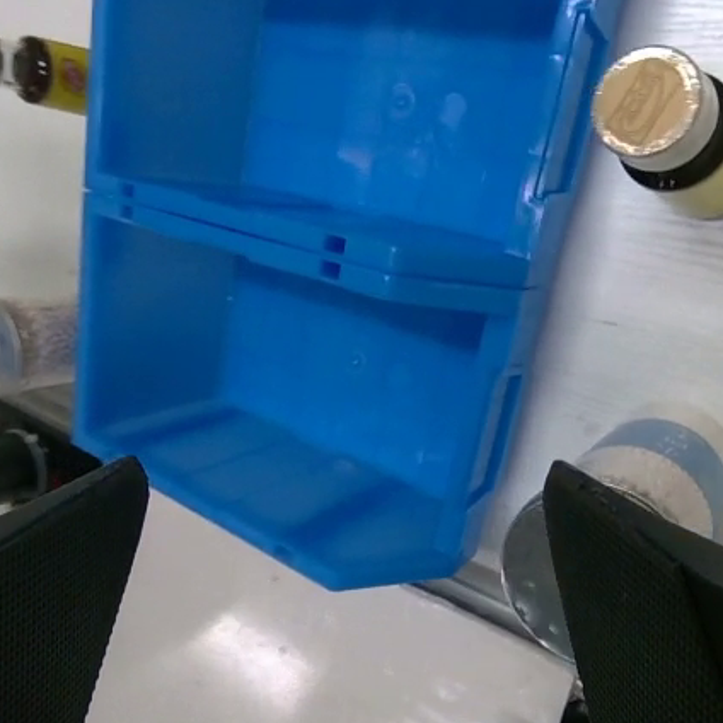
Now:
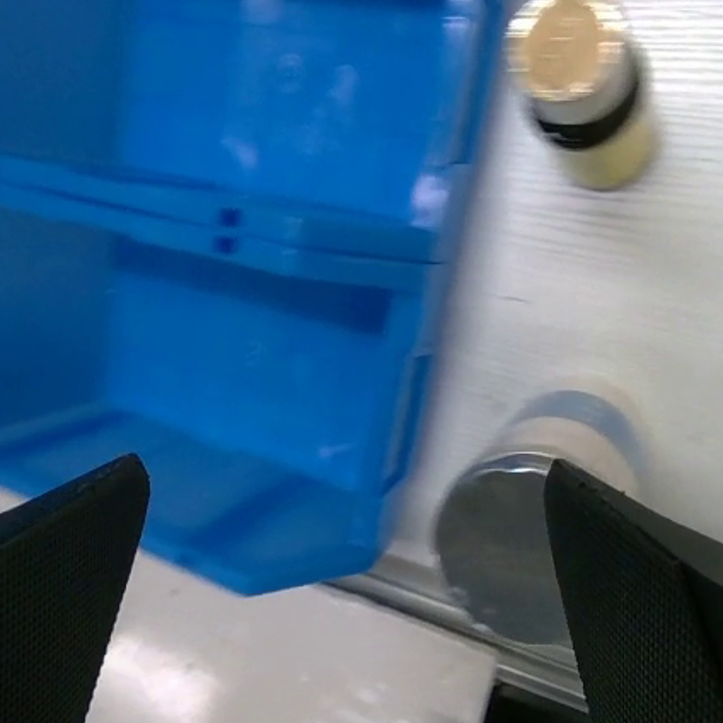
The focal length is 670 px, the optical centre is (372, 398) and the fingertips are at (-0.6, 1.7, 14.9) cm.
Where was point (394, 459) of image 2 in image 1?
[482, 472]
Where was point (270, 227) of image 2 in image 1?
[372, 255]
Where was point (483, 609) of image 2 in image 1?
[547, 626]
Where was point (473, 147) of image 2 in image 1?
[573, 174]
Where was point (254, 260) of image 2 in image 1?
[356, 284]
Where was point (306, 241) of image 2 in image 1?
[404, 269]
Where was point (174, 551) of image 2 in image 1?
[271, 543]
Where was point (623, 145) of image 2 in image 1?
[720, 182]
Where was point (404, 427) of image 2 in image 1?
[493, 442]
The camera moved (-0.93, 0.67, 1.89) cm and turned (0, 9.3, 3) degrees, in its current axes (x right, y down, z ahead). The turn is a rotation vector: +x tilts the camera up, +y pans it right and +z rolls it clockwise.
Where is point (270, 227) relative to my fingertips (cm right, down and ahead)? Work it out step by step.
In image 1: (372, 255)
Lens distortion: small
Corrected for the turn = (372, 255) rotated by (0, -9.3, -3) degrees = (255, 256)
Parallax in y = 256 - 227 = 29 px
Pixels from centre = 256 - 398 = -142 px
Depth = (focal length × move down - pixels from centre × move ahead) / parallax = (670 × 0.67 - (-142) × 1.89) / 29 = (448.9 - (-268.38)) / 29 = 717.28 / 29 = 24.7 cm
Right of the camera = (x - centre x) × depth / focal length = (270 - 372) × 24.7 / 670 = -3.8 cm
Down from the camera = (y - centre y) × depth / focal length = (227 - 398) × 24.7 / 670 = -6.3 cm
From the fingertips = (right, down, depth) - fingertips = (-3.8, -6.3, 24.7) - (-0.6, 1.7, 14.9) = (-3.2, -8.0, 9.8) cm
Would the fingertips close on that exact spot? no
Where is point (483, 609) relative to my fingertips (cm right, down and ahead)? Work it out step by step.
In image 1: (547, 626)
Lens distortion: small
Corrected for the turn = (547, 626) rotated by (0, -9.3, -3) degrees = (446, 613)
Parallax in x = 446 - 483 = -37 px
Pixels from centre = 446 - 372 = 74 px
Depth = (focal length × move right - pixels from centre × move ahead) / parallax = (670 × (-0.93) - 74 × 1.89) / (-37) = (-623.1 - 139.86) / (-37) = -762.96 / (-37) = 20.6 cm
Right of the camera = (x - centre x) × depth / focal length = (483 - 372) × 20.6 / 670 = 3.4 cm
Down from the camera = (y - centre y) × depth / focal length = (609 - 398) × 20.6 / 670 = 6.5 cm
From the fingertips = (right, down, depth) - fingertips = (3.4, 6.5, 20.6) - (-0.6, 1.7, 14.9) = (4.0, 4.8, 5.7) cm
Would the fingertips close on that exact spot? no
